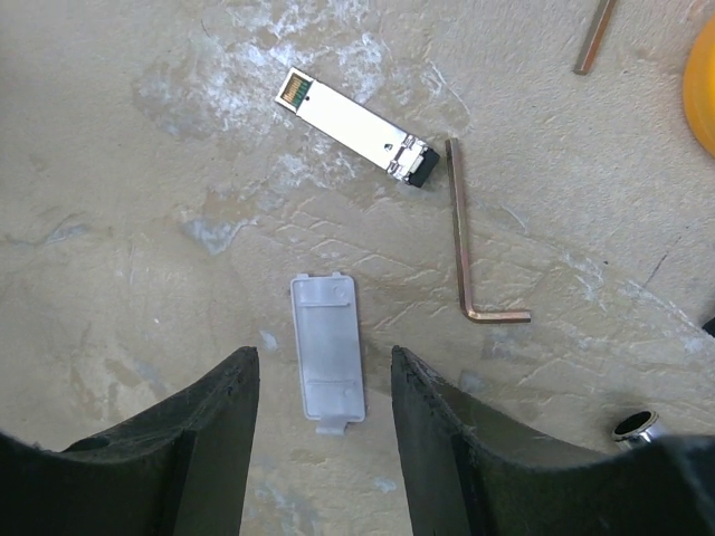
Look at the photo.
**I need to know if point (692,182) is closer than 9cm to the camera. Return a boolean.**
False

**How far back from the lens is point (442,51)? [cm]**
15.5cm.

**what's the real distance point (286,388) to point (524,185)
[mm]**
113mm.

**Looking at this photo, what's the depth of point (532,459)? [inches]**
2.6in.

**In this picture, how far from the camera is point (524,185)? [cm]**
15.6cm.

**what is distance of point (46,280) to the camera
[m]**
0.208m.

